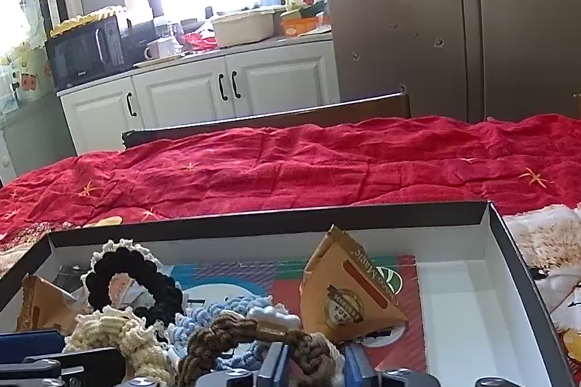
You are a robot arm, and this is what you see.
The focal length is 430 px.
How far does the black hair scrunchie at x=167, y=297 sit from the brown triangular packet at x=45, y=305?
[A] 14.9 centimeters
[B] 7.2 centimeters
B

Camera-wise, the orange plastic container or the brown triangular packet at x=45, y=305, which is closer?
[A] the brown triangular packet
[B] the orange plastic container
A

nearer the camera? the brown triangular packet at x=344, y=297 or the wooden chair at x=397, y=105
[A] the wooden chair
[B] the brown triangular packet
B

